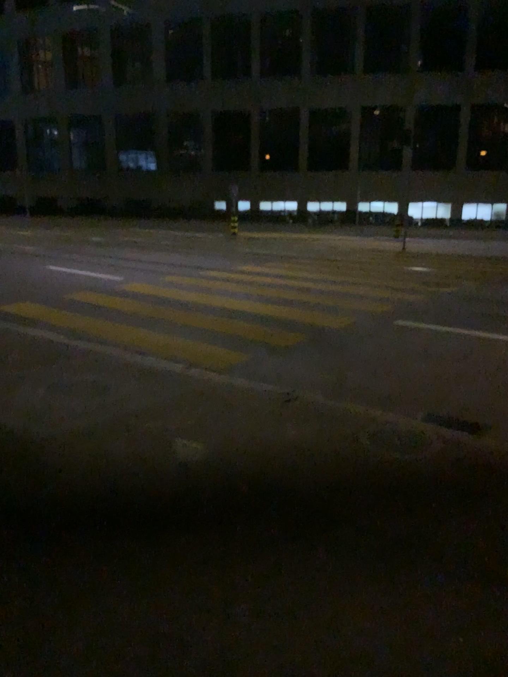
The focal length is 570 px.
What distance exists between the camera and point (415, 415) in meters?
4.07

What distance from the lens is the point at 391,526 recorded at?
262 cm

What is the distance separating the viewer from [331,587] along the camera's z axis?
7.26 feet

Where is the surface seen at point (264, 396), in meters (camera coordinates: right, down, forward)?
(0.09, 0.51, 4.43)

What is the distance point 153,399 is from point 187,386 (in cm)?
38

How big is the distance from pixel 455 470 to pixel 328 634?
4.92 feet

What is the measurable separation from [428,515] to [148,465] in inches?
61.2

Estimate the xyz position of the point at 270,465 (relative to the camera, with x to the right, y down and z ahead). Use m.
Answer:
(0.10, 0.78, 3.29)

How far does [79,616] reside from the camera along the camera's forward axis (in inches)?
81.3

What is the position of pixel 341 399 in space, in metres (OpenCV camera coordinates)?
(0.69, 0.53, 4.41)

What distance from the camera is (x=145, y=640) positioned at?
195 cm

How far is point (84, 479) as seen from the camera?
3123 millimetres

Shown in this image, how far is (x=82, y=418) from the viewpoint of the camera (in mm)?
4000

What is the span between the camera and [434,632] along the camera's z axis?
6.50 ft

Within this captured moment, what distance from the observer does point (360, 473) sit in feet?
10.4
